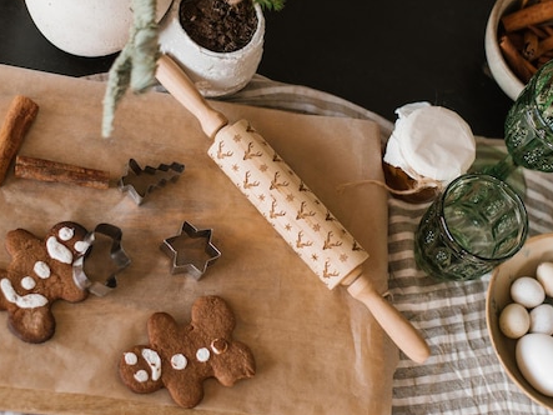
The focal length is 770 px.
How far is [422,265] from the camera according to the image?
103 centimetres

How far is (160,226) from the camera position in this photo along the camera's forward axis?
0.91m

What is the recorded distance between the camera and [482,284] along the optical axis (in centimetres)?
105

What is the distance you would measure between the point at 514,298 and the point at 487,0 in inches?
18.7

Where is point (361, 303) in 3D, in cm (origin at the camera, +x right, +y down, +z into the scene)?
(10, 12, 95)

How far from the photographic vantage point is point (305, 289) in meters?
0.94

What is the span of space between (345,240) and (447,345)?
227 mm

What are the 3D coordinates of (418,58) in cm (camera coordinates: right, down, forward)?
(21, -22, 115)

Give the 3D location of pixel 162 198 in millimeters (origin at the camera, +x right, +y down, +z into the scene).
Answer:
(-138, -11, 928)

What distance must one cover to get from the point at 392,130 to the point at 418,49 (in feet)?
0.50

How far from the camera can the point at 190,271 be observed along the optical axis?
2.93ft

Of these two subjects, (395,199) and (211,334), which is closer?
(211,334)

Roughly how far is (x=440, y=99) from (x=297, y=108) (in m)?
0.22

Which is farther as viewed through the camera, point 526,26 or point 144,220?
point 526,26

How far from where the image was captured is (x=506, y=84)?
42.4 inches

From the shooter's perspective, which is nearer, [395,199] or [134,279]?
[134,279]

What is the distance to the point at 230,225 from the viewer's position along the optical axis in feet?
3.09

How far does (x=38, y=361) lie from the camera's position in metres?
0.81

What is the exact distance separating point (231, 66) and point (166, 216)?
0.64ft

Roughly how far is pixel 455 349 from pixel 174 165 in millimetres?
438

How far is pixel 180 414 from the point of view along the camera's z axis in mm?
857
